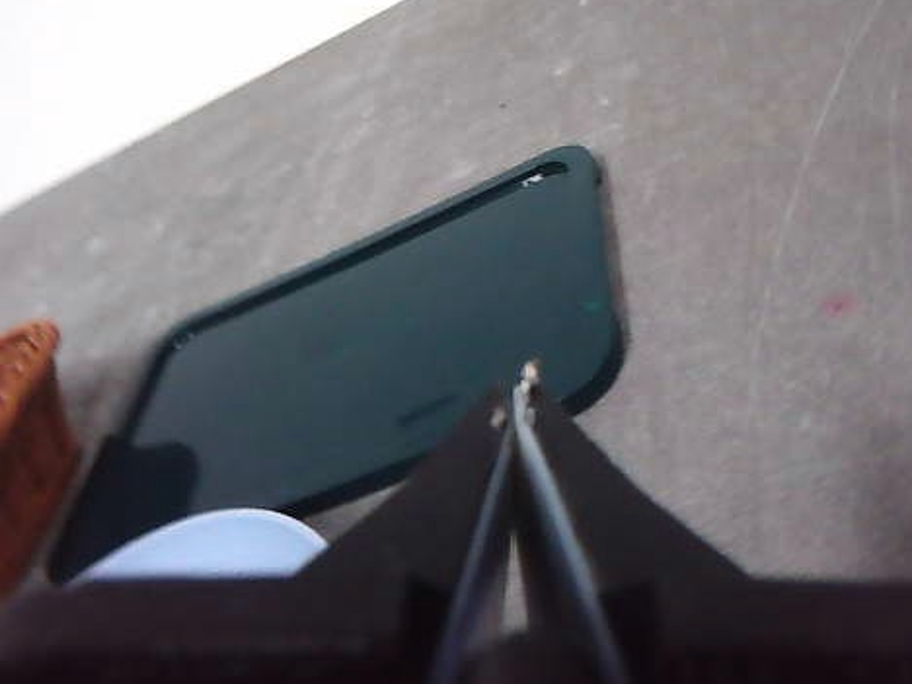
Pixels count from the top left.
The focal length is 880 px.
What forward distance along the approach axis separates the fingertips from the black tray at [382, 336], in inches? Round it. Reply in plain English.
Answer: Approximately 9 in.
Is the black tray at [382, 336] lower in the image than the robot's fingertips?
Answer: Nope.
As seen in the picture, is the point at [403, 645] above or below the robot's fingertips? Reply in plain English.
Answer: The point at [403, 645] appears below the robot's fingertips in the picture.
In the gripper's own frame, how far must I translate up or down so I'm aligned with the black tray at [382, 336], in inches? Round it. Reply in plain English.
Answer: The gripper should go 4 in down.
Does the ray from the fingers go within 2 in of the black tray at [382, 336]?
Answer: nope
